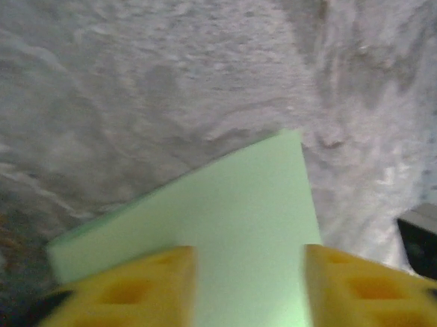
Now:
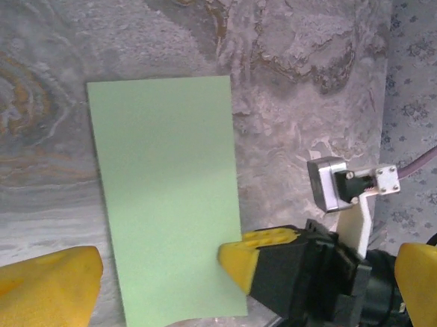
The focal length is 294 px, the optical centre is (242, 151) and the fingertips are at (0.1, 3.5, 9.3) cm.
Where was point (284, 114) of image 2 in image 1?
[370, 129]
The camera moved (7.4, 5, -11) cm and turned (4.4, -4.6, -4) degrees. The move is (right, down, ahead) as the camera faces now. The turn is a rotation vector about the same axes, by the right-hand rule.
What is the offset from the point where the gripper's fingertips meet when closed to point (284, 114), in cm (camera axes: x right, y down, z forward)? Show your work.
Same point in image 1: (370, 129)
Lens distortion: small
Without the rotation = (370, 129) rotated by (-4.4, 4.6, 4) degrees = (399, 161)
Disparity in x = 399 - 284 = 115 px
Pixels from centre = 399 - 242 = 157 px
Depth = (focal length · move right - pixels from centre · move ahead) / disparity = (294 · 7.4 - 157 · (-11)) / 115 = (2175.6 - (-1727)) / 115 = 3902.6 / 115 = 33.9 cm
Right of the camera = (x - centre x) · depth / focal length = (284 - 242) · 33.9 / 294 = 4.8 cm
Down from the camera = (y - centre y) · depth / focal length = (114 - 151) · 33.9 / 294 = -4.3 cm
From the fingertips = (right, down, depth) - fingertips = (4.8, -4.3, 33.9) - (0.1, 3.5, 9.3) = (4.7, -7.8, 24.6) cm
Is that point where the fingertips would close? no
